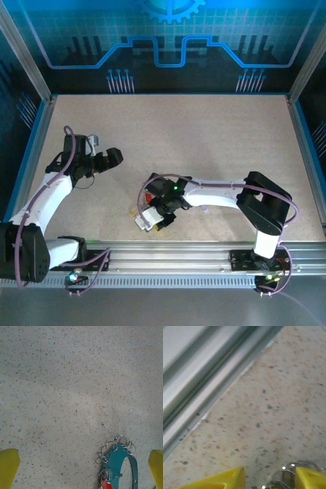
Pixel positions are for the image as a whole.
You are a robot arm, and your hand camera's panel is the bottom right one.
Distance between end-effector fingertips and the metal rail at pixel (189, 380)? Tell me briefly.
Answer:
Measured from the fingertips, the metal rail at pixel (189, 380) is 8.8 centimeters away.
